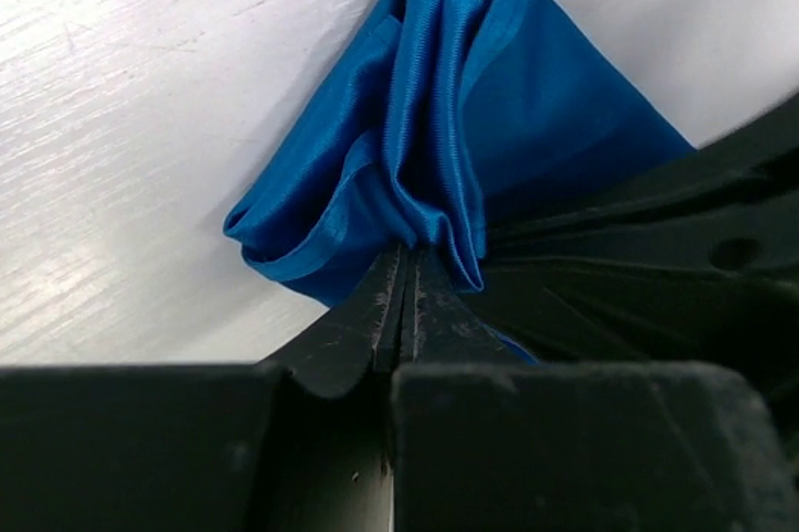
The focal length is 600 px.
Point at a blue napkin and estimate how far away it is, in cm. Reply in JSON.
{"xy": [468, 110], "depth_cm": 15.4}
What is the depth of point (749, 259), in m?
0.111
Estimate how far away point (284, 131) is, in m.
0.149
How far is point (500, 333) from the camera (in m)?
0.159
